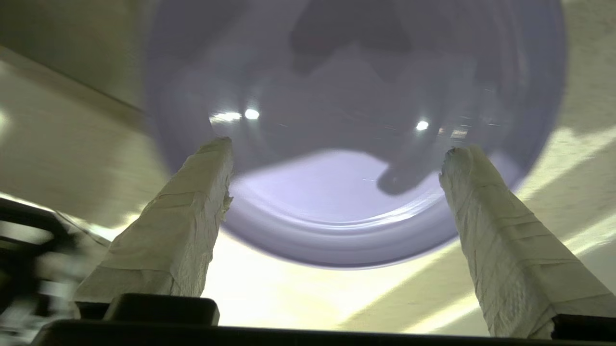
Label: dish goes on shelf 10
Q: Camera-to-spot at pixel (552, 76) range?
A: roughly 15.0 cm
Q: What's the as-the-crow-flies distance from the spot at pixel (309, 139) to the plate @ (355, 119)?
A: roughly 3.0 cm
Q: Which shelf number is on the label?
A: Shelf 10
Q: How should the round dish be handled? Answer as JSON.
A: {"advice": "Grip it gently by the rim and keep it level, as its shiny surface may be slippery."}
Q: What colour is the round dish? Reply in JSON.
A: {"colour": "light purple"}
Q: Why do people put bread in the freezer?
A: Freezing bread keeps it from going stale or mouldy for longer.
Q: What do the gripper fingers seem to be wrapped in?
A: They seem to be wrapped in pale, wrinkled tape.
